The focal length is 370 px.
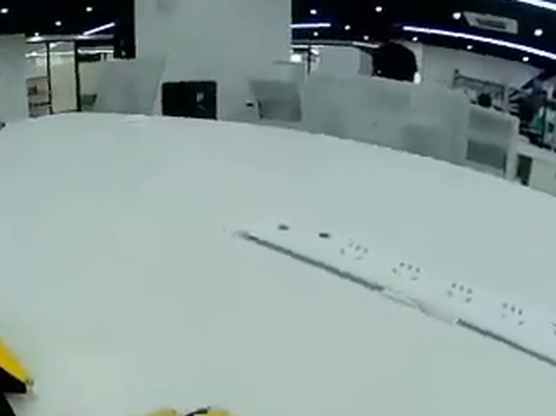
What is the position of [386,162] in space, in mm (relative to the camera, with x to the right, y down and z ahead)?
(203, -84, 660)

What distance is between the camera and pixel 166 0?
262.2cm

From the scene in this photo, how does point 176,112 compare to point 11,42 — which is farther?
point 11,42

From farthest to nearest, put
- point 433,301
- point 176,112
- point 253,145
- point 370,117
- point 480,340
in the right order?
point 176,112 → point 370,117 → point 253,145 → point 433,301 → point 480,340

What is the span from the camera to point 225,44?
2605 millimetres

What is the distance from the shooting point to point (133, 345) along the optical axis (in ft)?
0.511

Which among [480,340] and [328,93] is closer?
[480,340]

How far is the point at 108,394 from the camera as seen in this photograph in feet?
0.408

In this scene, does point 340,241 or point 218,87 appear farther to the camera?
point 218,87

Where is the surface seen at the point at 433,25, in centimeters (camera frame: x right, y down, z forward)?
(268.1, -291.6, 506.5)

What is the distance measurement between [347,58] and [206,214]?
2169mm

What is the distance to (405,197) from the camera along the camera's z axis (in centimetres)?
44.8

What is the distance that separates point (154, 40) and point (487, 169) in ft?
8.800

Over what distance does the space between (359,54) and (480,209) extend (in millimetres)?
1998

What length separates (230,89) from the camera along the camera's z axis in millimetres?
2759

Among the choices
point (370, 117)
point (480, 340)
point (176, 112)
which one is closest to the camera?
point (480, 340)

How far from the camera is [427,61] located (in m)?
5.491

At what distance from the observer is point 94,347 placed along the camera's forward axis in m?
0.149

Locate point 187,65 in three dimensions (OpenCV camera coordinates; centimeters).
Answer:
(-66.3, -114.6, 269.6)

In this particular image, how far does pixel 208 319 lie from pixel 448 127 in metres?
0.855

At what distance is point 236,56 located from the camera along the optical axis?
272.1 cm

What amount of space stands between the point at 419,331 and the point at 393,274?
0.063 meters

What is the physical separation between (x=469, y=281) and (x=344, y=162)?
38.2 centimetres
